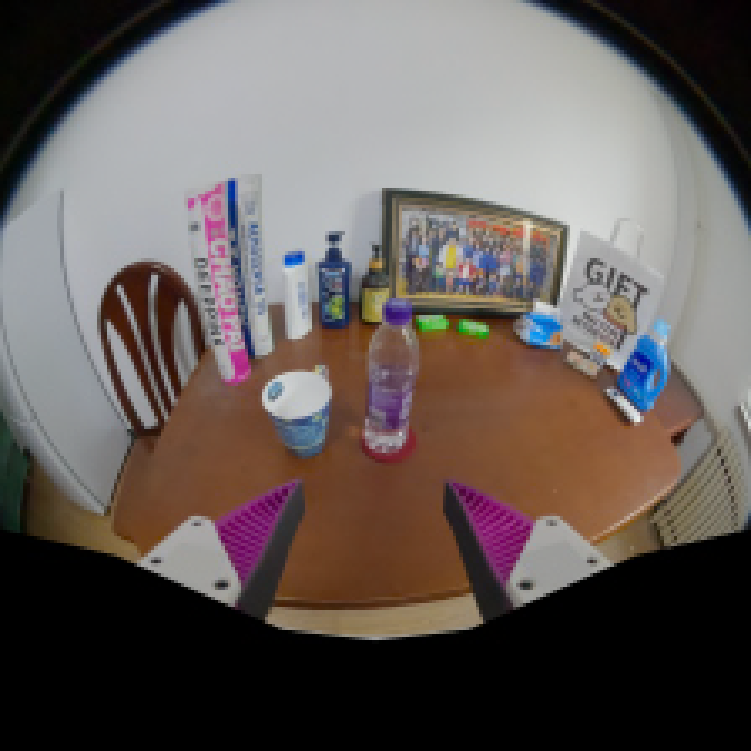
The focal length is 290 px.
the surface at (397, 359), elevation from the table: 18 cm
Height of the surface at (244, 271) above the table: 20 cm
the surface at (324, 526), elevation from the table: 0 cm
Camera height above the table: 36 cm
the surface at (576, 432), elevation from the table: 0 cm
